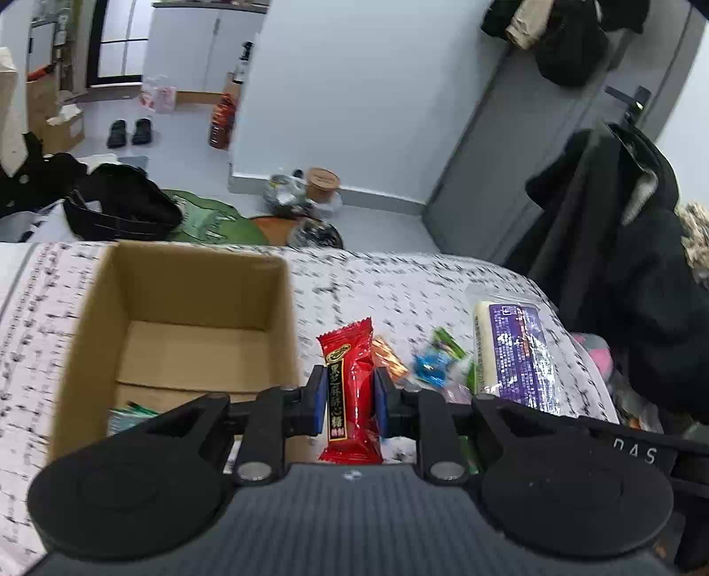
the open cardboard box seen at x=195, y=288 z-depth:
0.262 m.
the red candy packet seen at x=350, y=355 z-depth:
0.146 m.
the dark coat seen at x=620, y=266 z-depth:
0.387 m.
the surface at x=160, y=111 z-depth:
1.614 m.
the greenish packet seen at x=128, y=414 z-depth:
0.194 m.
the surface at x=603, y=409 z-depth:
0.319 m.
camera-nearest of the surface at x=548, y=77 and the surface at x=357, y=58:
The surface at x=548, y=77.
